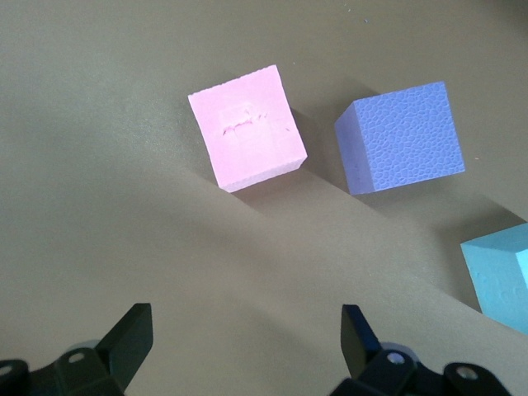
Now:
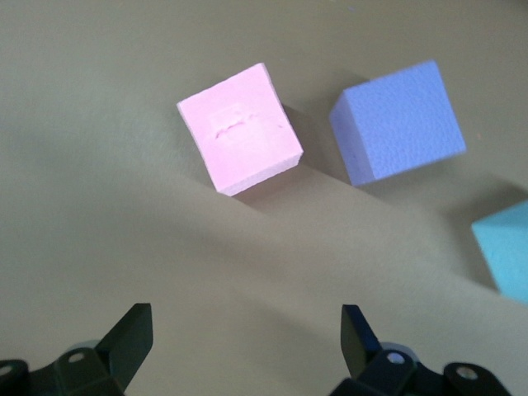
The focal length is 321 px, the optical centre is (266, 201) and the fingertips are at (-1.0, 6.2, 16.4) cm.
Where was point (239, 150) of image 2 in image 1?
[245, 148]
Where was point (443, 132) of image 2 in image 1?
[445, 152]
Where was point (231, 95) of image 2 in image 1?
[242, 93]
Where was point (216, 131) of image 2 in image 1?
[224, 127]
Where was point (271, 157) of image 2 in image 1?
[275, 159]
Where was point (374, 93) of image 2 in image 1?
[382, 107]
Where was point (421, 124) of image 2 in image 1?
[424, 143]
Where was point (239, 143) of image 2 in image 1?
[245, 141]
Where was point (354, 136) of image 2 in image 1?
[358, 147]
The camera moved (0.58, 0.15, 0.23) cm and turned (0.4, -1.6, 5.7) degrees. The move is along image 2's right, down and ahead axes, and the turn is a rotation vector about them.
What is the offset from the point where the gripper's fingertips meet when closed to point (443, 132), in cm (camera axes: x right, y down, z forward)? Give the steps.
Match in image 1: (445, 152)
Lens distortion: small
With the camera's turn undone = (445, 152) rotated by (-0.4, 1.6, -5.7) degrees = (451, 135)
Disparity in x = 451 − 443 = 8 px, too small to triangulate
Depth by eye ≈ 19.5 cm
Right of the camera = (x − centre x) × depth / focal length = (443 − 266) × 19.5 / 321 = 10.8 cm
Down from the camera = (y − centre y) × depth / focal length = (132 − 201) × 19.5 / 321 = -4.2 cm
Offset = (right, down, depth) − fingertips = (10.8, -4.2, 19.5) − (-1.0, 6.2, 16.4) = (11.8, -10.4, 3.1) cm
Between the fingers? no
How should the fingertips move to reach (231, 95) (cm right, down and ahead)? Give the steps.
Match in image 1: (242, 93)
Lens distortion: small
With the camera's turn undone = (242, 93) rotated by (-0.4, 1.6, -5.7) degrees = (241, 98)
Disparity in x = 241 − 231 = 10 px
Pixels from centre = 241 − 266 = -25 px
Depth = (focal length × move right − pixels from centre × move ahead) / disparity = (321 × 0.58 − (-25) × 0.23) / 10 = (186.18 − (-5.75)) / 10 = 191.93 / 10 = 19.2 cm
Right of the camera = (x − centre x) × depth / focal length = (231 − 266) × 19.2 / 321 = -2.1 cm
Down from the camera = (y − centre y) × depth / focal length = (95 − 201) × 19.2 / 321 = -6.3 cm
Offset = (right, down, depth) − fingertips = (-2.1, -6.3, 19.2) − (-1.0, 6.2, 16.4) = (-1.1, -12.5, 2.8) cm
Between the fingers? no
